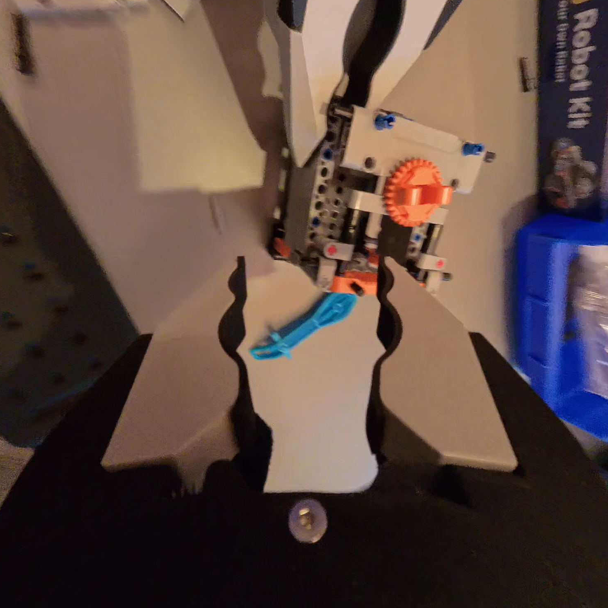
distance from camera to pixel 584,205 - 26.5 centimeters
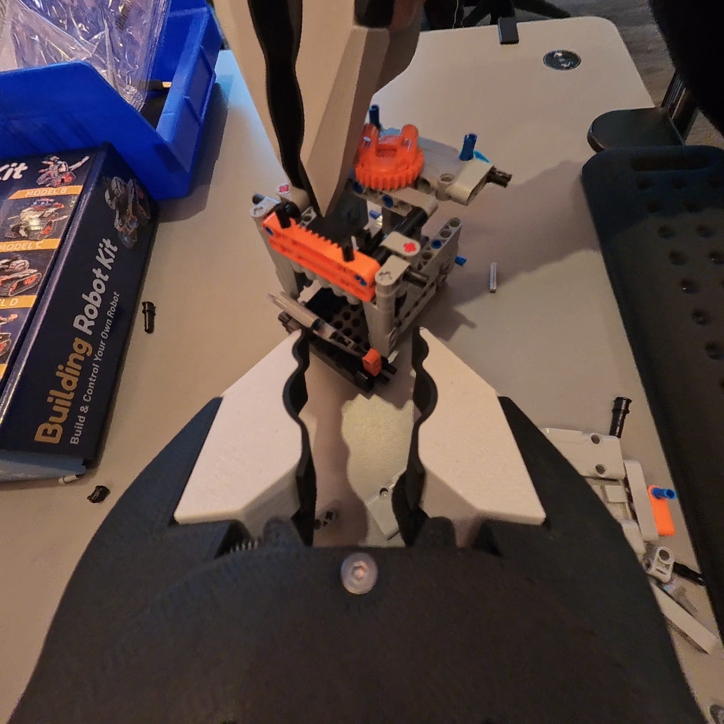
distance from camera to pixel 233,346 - 21.9 centimeters
